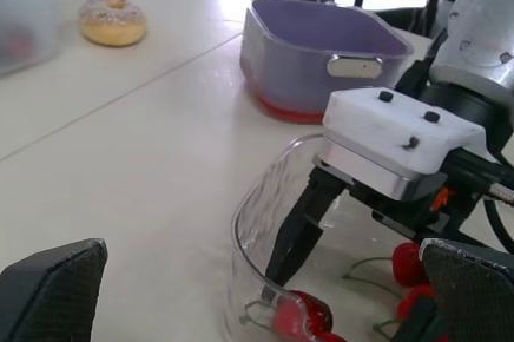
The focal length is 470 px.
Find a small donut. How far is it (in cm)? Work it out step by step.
Pixel: (112, 21)
Opposite edges: (79, 21), (145, 21)
Span in pixels = 145 - 79 = 66 px
Actual span ≈ 7.4 cm
Distance = focal length × actual span / span in pixels = 470 × 7.4 / 66 = 52.7 cm
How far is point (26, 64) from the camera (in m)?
0.459
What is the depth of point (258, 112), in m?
0.450
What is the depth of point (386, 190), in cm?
17.8
